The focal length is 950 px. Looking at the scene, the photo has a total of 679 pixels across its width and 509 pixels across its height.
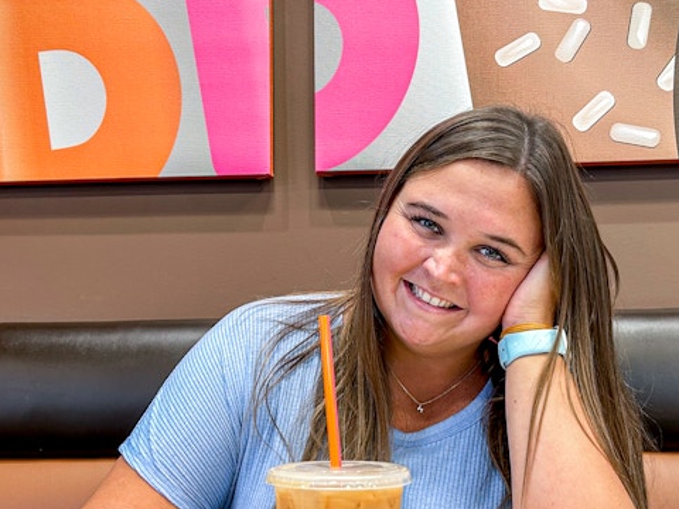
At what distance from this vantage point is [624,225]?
1.70 meters

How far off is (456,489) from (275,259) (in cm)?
73

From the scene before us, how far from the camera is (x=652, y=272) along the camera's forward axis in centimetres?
169

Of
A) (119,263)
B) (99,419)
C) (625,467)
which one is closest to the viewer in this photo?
(625,467)

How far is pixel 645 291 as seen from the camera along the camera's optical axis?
5.54ft

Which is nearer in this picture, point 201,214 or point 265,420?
point 265,420

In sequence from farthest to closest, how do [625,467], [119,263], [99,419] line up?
[119,263] → [99,419] → [625,467]

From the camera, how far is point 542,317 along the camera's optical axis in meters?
1.20

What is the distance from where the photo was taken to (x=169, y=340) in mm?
1586

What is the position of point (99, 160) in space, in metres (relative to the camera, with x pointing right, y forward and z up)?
(-0.45, 1.83, 0.17)

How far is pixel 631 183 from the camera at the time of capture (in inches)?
66.9

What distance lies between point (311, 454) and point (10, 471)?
697mm

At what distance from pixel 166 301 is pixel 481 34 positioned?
0.77 m

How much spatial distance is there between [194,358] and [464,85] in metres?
0.76

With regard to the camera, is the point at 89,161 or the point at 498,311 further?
the point at 89,161

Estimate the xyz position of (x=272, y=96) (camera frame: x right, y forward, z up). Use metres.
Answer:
(-0.12, 1.82, 0.29)

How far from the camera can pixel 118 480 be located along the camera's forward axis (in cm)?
117

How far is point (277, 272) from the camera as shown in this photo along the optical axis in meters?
1.81

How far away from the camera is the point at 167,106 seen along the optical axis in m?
1.81

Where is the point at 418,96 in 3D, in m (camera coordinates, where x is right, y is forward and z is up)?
(0.14, 1.73, 0.28)

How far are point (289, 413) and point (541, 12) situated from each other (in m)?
0.91

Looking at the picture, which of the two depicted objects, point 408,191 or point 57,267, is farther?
point 57,267

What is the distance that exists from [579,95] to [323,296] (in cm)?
63
